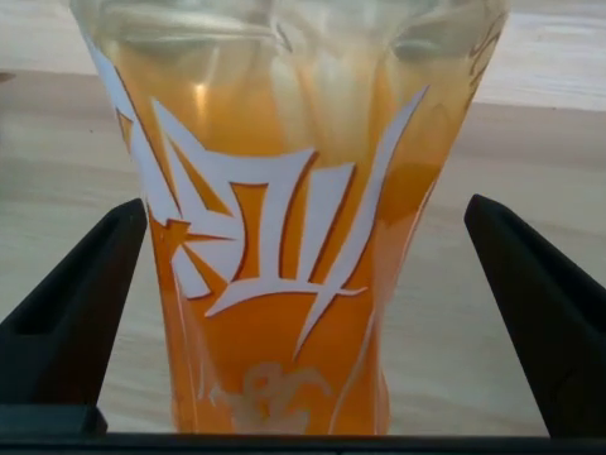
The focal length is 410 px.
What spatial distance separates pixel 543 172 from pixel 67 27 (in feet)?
1.760

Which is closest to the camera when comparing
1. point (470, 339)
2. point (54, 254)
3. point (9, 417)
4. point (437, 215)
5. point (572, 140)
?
point (9, 417)

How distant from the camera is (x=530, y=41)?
15.86 inches

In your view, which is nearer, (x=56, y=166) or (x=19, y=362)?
(x=19, y=362)

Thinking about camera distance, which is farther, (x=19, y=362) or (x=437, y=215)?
(x=437, y=215)

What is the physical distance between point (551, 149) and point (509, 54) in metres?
0.115

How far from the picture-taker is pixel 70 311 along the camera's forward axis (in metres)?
0.076

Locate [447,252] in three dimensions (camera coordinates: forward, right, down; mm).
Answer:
(249, 85, 15)

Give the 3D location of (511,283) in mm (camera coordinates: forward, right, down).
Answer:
(100, 49, 13)

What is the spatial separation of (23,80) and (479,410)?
60.3cm

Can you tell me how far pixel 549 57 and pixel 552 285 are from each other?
1.343 feet

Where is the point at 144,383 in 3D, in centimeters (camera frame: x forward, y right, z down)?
(17.1, -6.7, 6.6)

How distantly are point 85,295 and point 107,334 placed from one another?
0.014m

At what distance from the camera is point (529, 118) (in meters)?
0.418

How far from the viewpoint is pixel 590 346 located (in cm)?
7.6

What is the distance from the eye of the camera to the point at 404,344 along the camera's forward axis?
0.193m

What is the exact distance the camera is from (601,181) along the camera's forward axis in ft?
1.049

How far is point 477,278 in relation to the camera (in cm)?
23.2

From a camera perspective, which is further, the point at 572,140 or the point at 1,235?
the point at 572,140

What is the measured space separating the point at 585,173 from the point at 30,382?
377 millimetres

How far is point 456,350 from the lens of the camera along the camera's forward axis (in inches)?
7.54

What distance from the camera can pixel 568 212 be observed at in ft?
0.942

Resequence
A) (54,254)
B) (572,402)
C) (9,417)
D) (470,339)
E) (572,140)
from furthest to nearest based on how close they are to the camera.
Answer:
1. (572,140)
2. (54,254)
3. (470,339)
4. (572,402)
5. (9,417)
